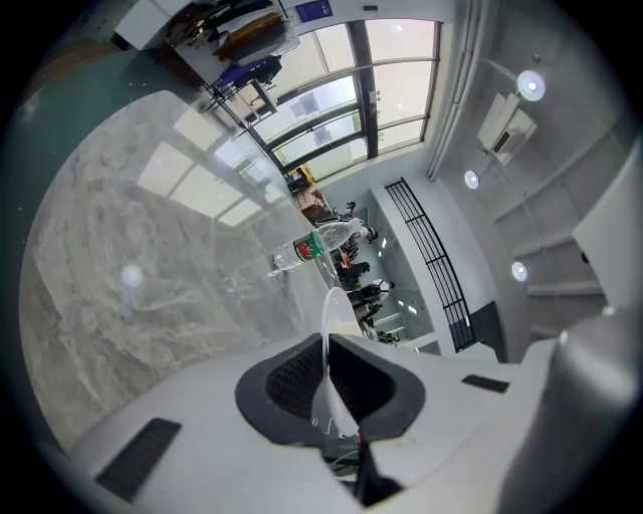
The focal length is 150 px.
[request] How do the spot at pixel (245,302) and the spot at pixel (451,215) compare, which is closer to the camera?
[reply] The spot at pixel (245,302)
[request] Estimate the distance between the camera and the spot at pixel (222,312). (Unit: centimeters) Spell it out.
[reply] Nineteen centimetres
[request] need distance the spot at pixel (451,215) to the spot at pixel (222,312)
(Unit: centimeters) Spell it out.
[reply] Six hundred twenty centimetres
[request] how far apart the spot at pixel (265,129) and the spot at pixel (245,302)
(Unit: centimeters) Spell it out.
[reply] Three hundred sixty-eight centimetres
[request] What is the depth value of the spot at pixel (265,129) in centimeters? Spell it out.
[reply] Two hundred forty-eight centimetres
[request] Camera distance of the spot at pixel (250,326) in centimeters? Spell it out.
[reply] Twenty-two centimetres
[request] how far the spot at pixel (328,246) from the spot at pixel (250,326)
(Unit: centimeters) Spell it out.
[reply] Twenty-three centimetres
